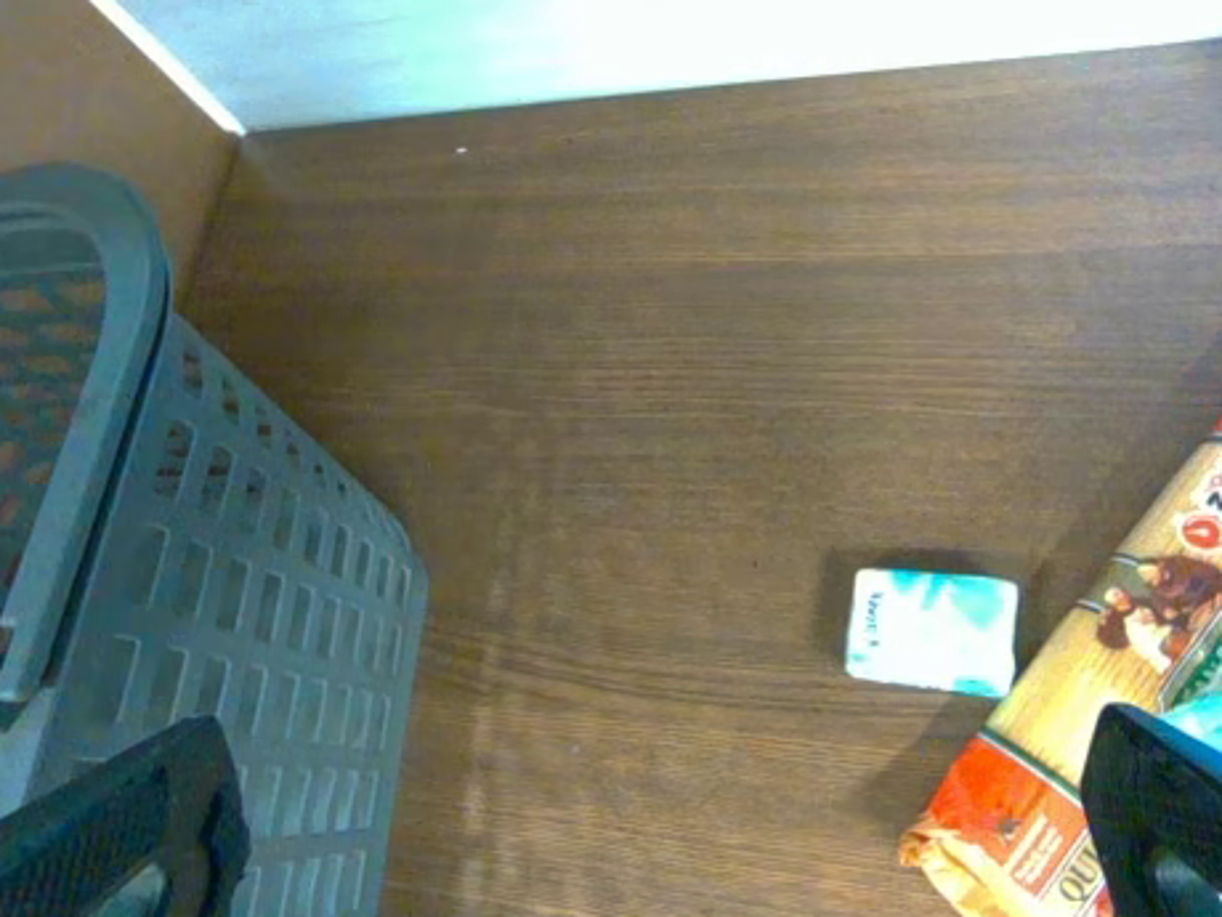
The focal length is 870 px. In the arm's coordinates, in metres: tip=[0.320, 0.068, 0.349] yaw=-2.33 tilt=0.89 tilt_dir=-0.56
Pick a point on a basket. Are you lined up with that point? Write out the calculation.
Basket: pixel (54, 506)
Going straight down, the gripper lands at: (842, 814)
Gap right in the picture ≈ -0.188 m
Gap up in the picture ≈ 0.071 m
Picture right, in the arm's axes = (cos(yaw), sin(yaw)) = (cos(-2.33), sin(-2.33)) = (-0.688, -0.725)
Picture up, in the arm's axes = (-sin(yaw), cos(yaw)) = (0.725, -0.688)
Move = gap right × picture right + gap up × picture up = -0.188 × (-0.688, -0.725) + 0.071 × (0.725, -0.688) = (0.181, 0.087) m
New position = tip + move = (0.320, 0.068) + (0.181, 0.087) = (0.501, 0.155) m
Distance to move = √(0.181² + 0.087²) = 0.201 m
Lined up (within 0.02 m)? 0.201 ≥ 0.02, so no
